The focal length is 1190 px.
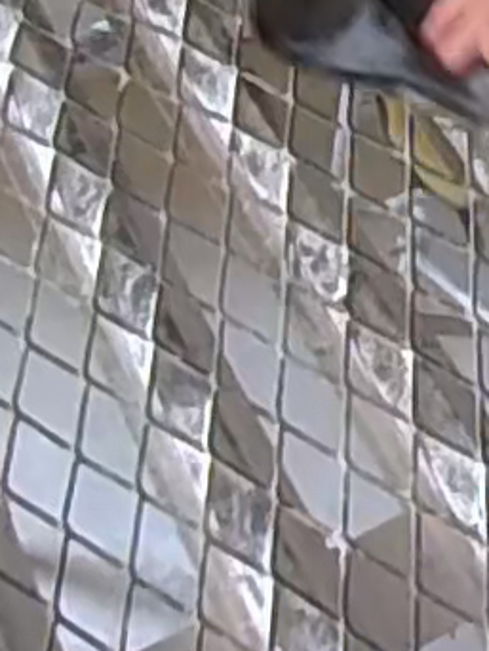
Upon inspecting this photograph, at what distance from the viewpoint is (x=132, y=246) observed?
495 mm

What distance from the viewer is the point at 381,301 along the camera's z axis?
486mm

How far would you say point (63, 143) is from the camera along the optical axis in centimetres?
51.3

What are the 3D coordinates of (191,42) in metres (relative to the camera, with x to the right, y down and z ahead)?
(-0.024, -0.128, 0.531)

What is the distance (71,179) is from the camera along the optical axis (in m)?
0.507

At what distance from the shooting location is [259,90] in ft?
1.720

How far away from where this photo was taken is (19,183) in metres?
0.531

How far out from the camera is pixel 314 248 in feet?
1.622

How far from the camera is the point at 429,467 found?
461 mm

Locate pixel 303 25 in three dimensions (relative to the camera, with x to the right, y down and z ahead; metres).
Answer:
(0.027, -0.135, 0.527)

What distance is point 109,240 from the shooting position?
19.44 inches

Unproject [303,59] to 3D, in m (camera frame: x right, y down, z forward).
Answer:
(0.026, -0.118, 0.521)
